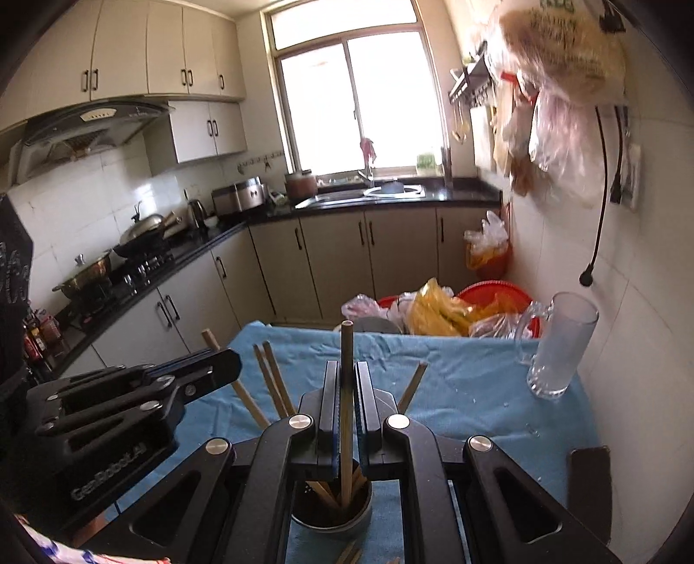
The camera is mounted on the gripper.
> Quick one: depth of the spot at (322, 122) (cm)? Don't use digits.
one hundred sixty-seven centimetres
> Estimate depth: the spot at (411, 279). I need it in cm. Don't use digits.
one hundred forty-five centimetres
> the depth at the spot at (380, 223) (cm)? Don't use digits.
one hundred thirty-three centimetres
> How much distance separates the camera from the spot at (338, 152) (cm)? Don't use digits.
one hundred seventy-seven centimetres
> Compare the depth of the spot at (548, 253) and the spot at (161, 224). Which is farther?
the spot at (161, 224)
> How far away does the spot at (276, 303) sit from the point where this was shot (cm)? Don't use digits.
one hundred eighty-three centimetres
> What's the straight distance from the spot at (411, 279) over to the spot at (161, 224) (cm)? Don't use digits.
one hundred thirty-seven centimetres
